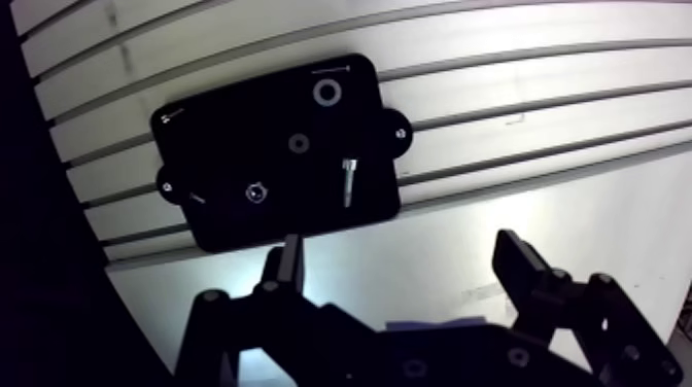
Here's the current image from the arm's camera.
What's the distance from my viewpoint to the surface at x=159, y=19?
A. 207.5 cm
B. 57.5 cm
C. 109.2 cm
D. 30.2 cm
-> D.
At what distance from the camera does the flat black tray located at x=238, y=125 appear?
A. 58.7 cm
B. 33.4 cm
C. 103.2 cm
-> B.
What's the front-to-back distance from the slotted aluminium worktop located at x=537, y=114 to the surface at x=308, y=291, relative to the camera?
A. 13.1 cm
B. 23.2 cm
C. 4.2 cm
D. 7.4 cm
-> D.
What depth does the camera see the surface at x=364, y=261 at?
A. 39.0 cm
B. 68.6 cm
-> A.
